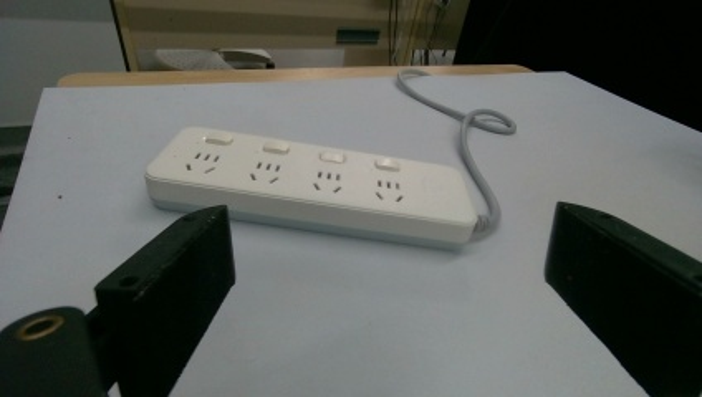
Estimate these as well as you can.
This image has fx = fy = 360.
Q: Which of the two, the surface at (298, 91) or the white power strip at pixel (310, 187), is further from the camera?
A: The surface at (298, 91) sits farther back.
